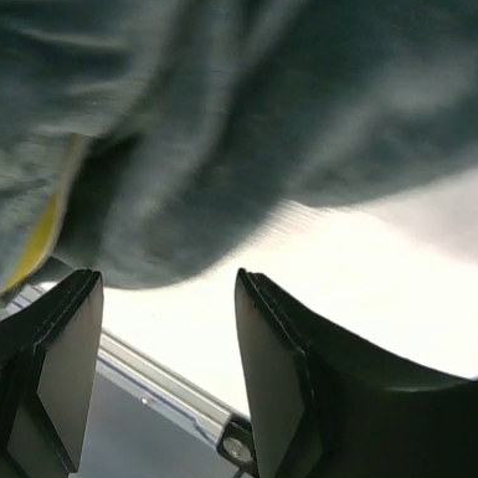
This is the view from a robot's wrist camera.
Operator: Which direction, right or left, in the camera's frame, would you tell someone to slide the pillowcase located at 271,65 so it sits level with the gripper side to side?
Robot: left
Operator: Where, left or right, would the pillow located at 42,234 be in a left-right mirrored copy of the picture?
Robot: right
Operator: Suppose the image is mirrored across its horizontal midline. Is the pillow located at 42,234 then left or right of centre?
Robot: left
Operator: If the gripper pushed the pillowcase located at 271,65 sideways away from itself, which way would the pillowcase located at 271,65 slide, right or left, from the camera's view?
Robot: right
